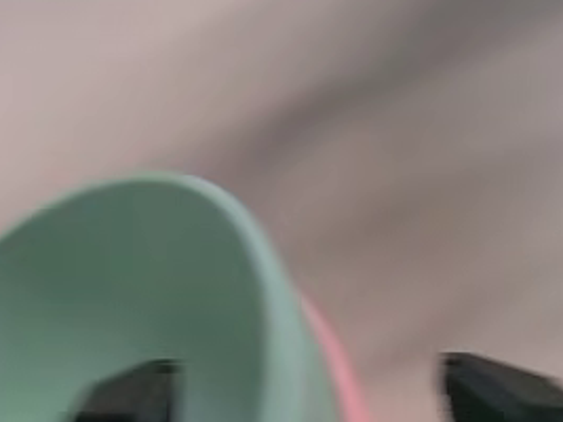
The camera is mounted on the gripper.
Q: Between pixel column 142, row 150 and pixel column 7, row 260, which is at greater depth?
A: pixel column 142, row 150
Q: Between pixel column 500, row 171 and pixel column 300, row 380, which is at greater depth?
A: pixel column 500, row 171
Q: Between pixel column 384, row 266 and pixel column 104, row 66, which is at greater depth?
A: pixel column 104, row 66
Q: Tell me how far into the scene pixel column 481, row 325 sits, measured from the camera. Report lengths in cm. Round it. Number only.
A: 21
